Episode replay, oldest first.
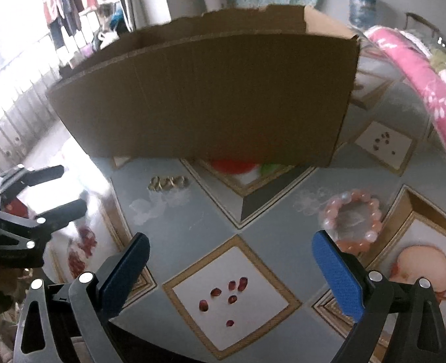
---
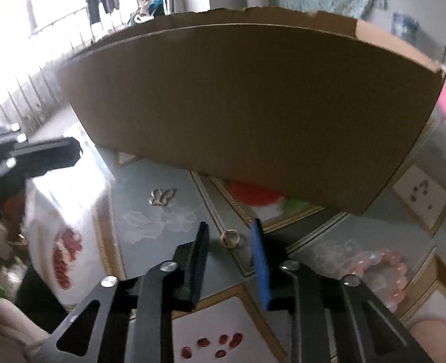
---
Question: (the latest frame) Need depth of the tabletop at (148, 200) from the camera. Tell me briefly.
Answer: About 15.5cm.

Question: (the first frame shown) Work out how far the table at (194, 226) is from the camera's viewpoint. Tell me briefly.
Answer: The table at (194, 226) sits about 15.2cm away.

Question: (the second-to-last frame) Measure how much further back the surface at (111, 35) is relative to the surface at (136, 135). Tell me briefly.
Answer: It's 97.6cm farther away.

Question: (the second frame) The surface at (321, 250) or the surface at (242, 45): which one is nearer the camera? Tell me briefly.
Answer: The surface at (242, 45) is closer to the camera.

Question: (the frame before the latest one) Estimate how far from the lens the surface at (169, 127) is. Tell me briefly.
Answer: Its depth is about 16.0cm.

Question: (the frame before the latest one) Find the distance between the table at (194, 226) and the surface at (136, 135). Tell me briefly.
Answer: It's about 10.3cm.

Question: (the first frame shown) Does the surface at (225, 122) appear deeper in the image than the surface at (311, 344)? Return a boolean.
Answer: true

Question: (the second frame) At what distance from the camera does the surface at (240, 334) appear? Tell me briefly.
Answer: It's about 8.9cm away.

